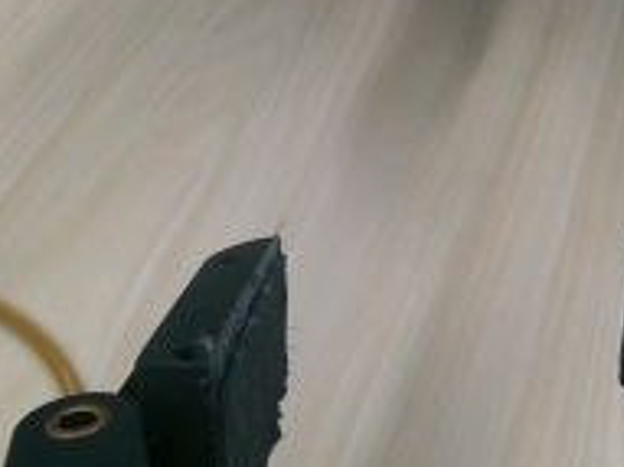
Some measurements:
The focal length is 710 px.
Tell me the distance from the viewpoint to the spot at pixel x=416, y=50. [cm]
27.3
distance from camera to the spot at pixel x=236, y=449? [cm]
7.9
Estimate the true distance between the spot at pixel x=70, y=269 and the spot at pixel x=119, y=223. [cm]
2.1
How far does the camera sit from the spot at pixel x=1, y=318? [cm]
22.7
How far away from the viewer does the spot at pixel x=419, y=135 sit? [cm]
25.1
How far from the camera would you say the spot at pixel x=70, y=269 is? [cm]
23.7
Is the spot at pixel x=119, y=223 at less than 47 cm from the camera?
Yes
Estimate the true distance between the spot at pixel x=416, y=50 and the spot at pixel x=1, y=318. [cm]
17.2
